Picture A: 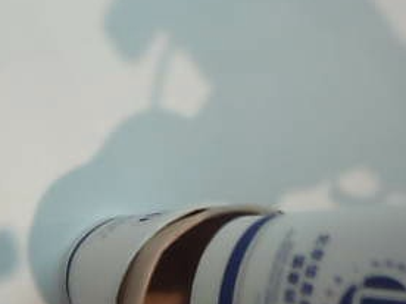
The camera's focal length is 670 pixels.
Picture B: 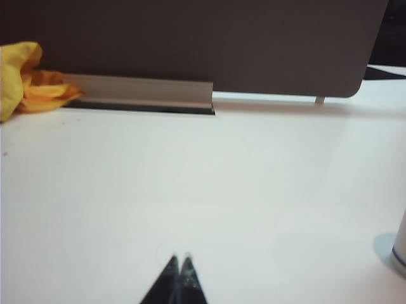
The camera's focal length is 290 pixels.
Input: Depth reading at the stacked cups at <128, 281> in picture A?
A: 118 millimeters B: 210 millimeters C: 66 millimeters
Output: B: 210 millimeters
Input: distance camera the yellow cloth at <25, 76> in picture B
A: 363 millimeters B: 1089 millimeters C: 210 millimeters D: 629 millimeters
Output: D: 629 millimeters
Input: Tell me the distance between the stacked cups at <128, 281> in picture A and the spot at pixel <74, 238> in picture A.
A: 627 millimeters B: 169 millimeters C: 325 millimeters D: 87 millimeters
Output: D: 87 millimeters
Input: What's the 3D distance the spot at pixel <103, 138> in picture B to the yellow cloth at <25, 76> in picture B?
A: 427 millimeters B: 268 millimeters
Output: B: 268 millimeters
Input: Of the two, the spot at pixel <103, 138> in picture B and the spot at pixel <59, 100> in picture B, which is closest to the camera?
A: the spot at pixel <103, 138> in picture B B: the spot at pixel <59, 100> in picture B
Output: A: the spot at pixel <103, 138> in picture B
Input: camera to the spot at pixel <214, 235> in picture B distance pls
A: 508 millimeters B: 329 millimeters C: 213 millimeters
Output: B: 329 millimeters
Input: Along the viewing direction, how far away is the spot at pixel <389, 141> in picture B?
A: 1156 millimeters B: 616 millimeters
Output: B: 616 millimeters
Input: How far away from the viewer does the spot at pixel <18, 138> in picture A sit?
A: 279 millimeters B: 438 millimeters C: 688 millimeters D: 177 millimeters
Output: A: 279 millimeters
